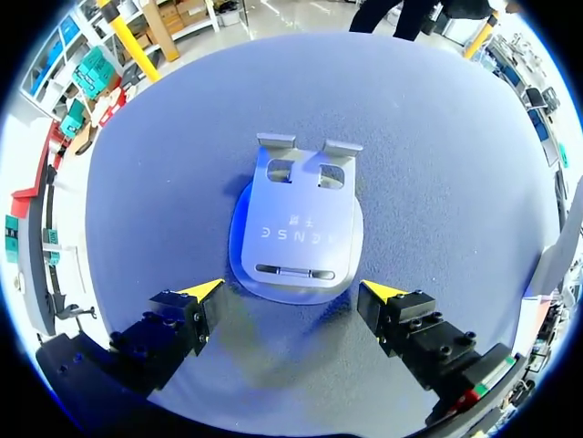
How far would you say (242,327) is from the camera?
0.11m

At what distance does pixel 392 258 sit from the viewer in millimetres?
117

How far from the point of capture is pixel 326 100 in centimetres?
13.7

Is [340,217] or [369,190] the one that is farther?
[369,190]

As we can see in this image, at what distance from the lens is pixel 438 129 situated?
5.34 inches

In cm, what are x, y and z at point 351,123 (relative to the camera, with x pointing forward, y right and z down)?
(13.4, 4.5, -7.1)

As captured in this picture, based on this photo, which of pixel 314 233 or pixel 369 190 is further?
pixel 369 190

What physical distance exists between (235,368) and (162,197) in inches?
5.50

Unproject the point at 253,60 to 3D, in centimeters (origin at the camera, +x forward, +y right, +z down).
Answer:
(14.7, -4.0, -15.7)

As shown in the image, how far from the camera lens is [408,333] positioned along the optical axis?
0.177 ft

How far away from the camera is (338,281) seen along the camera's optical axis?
0.10 m

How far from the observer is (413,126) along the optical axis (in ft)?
0.44

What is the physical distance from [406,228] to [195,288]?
14.1cm

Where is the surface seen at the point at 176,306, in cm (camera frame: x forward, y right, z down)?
(6.2, -4.8, 3.8)

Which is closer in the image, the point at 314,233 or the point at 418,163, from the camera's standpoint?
the point at 314,233

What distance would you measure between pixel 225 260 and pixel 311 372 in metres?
0.10

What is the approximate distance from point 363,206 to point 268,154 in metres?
0.07

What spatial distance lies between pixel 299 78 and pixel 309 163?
98 millimetres

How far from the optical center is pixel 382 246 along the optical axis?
119mm

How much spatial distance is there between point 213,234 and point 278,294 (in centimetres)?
5.7

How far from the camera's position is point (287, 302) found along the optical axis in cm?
11.2
